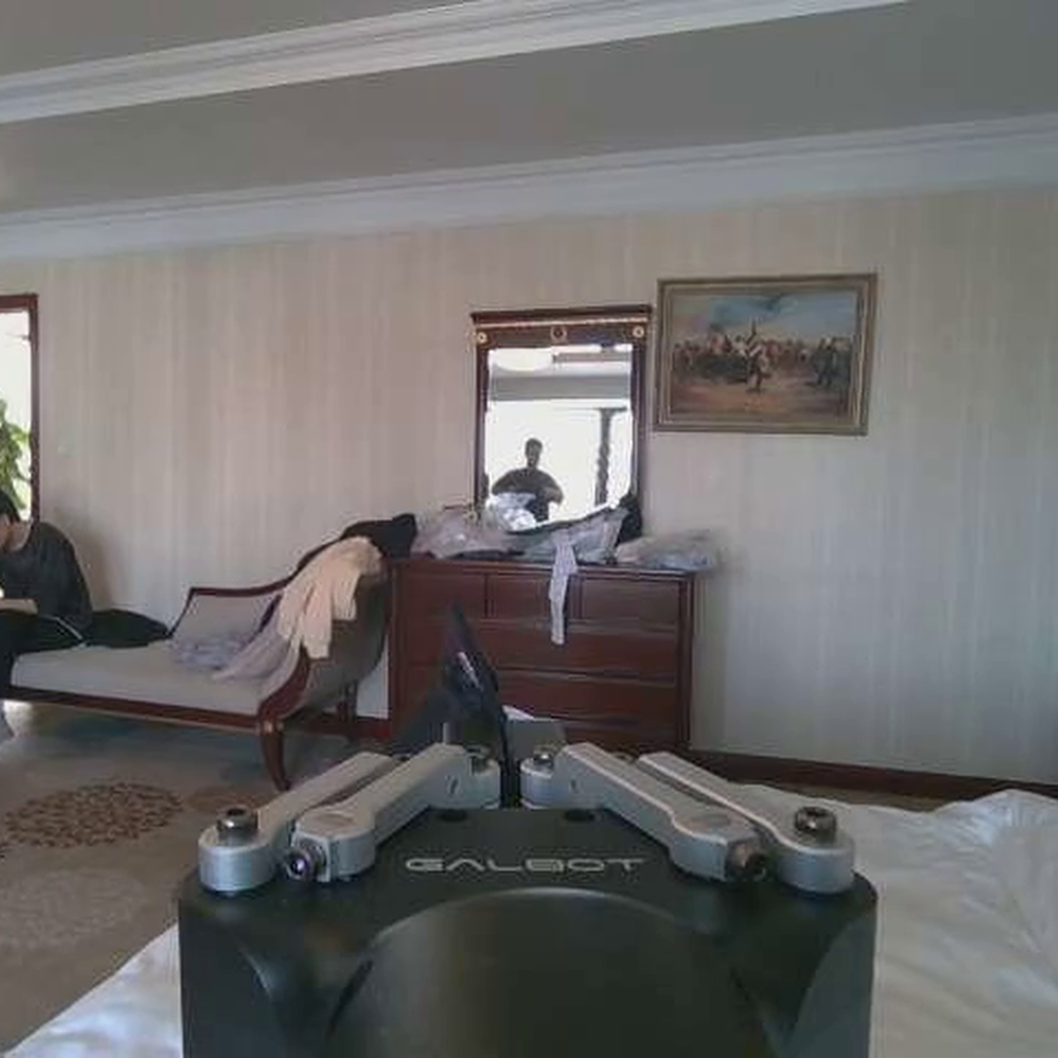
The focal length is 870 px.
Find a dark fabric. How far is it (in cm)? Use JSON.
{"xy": [38, 571], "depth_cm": 381.2}
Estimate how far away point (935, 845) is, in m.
1.436
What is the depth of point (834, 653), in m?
3.420
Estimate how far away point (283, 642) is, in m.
3.352
